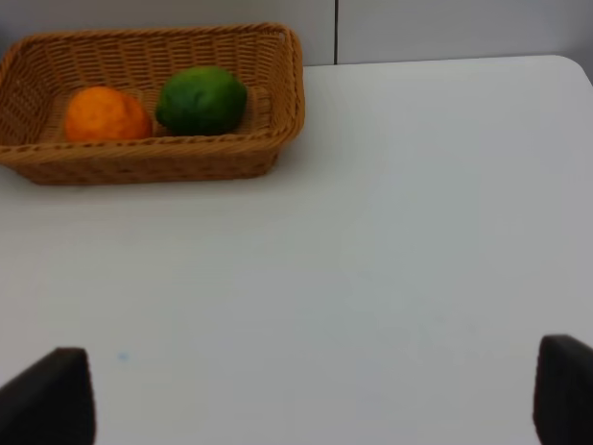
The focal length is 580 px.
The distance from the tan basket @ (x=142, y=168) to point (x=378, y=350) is 26cm.
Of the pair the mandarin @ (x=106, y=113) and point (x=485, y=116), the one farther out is point (x=485, y=116).
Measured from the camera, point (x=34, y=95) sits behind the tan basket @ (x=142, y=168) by 9cm.
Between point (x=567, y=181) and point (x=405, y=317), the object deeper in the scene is point (x=567, y=181).
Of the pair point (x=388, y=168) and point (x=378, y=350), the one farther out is point (x=388, y=168).
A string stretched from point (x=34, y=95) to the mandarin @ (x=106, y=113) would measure 16cm.
